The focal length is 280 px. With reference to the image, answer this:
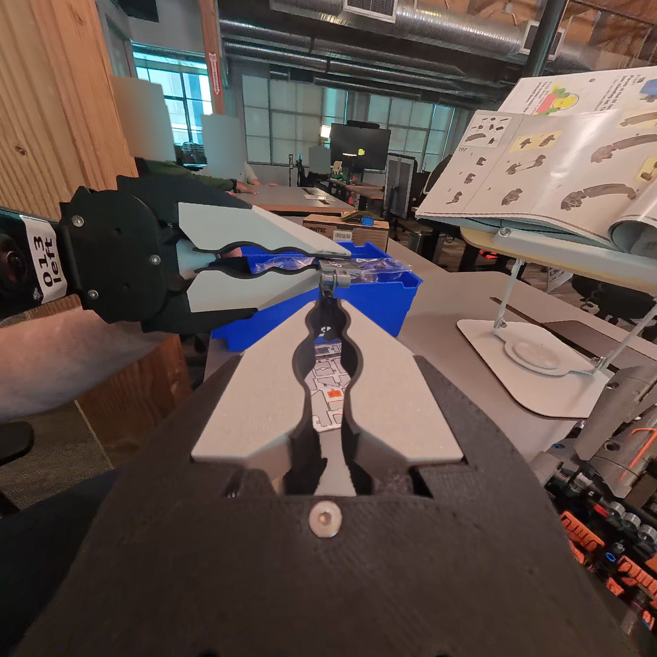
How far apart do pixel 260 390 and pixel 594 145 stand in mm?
497

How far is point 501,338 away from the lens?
1.520ft

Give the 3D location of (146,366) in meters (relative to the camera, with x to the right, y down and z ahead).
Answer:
(-0.377, 0.079, 0.573)

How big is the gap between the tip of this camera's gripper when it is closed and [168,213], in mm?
104

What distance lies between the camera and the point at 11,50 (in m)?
0.32

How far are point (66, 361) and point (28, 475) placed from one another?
123.1 cm

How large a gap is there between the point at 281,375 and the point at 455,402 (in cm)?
5.1

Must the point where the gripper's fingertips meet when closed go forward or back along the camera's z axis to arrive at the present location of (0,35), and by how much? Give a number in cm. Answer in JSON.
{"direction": "forward", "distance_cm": 15.5}

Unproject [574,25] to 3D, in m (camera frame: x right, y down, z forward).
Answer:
(3.848, -4.754, 4.320)

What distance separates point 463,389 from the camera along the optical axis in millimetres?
361

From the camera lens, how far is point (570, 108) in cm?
40.0

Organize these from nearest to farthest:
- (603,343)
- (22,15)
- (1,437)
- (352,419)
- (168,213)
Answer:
(352,419) < (168,213) < (22,15) < (1,437) < (603,343)

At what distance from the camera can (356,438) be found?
2.80 inches

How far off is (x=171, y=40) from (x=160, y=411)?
6328 millimetres

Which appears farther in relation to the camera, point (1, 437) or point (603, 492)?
point (1, 437)

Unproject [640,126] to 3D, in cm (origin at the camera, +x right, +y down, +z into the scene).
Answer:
(36.9, -24.0, 32.6)

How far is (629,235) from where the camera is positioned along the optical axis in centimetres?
28.6

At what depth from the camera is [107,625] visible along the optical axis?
0.125 feet

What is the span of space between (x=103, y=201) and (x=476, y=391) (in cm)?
40.8

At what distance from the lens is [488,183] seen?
1.304 ft

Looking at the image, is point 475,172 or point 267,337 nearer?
point 267,337

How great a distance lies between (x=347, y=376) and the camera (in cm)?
36.4

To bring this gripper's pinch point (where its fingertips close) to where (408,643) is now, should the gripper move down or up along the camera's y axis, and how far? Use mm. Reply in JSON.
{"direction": "down", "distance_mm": 57}

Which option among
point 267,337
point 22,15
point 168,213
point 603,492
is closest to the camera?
point 267,337

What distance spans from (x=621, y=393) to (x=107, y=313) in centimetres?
39.1

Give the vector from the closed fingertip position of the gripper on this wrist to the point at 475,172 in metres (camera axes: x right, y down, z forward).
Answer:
(0.226, -0.224, 0.271)
